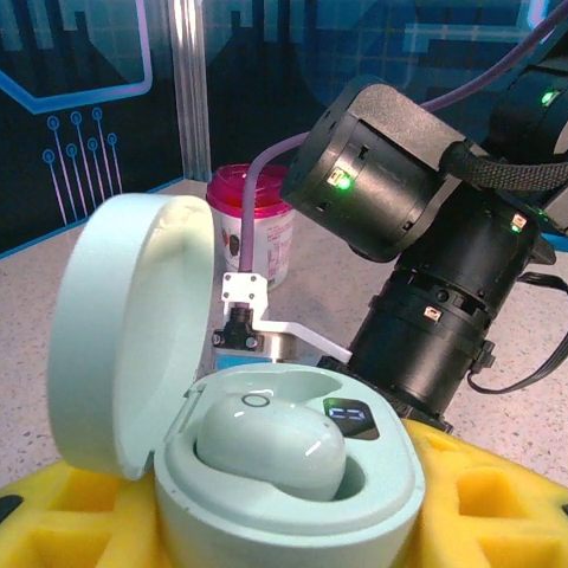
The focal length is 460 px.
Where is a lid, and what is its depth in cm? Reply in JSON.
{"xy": [149, 366], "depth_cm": 7.3}
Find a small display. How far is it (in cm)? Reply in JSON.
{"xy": [352, 414], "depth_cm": 7.7}
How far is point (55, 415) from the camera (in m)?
0.049
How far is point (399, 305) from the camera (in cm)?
21.9
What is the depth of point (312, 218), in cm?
21.0
